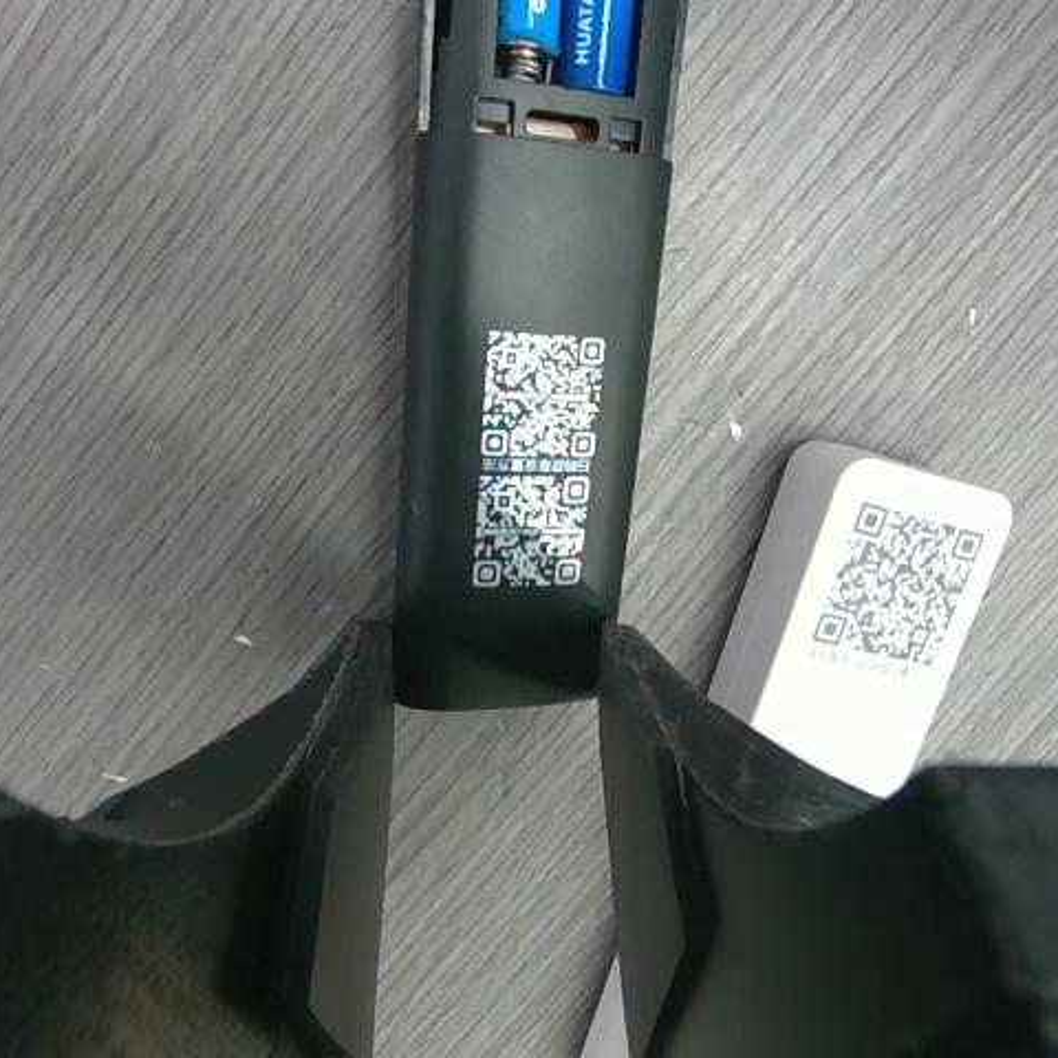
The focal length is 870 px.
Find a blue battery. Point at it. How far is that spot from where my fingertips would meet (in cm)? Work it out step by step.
Where the fingertips would meet: at (498, 640), depth ≈ 14.9 cm
Blue battery: at (596, 42), depth ≈ 12.8 cm
Ahead = object depth - fingertip depth = 12.8 - 14.9 = -2.1 cm
Right of the fingertips ≈ 1.5 cm
Down from the fingertips ≈ -9.1 cm
Distance = √(ahead² + right² + down²) = √((-2.1)² + 1.5² + (-9.1)²) = 9.5 cm
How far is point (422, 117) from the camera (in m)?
0.12
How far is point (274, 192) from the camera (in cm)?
13.2
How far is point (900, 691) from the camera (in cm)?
15.3
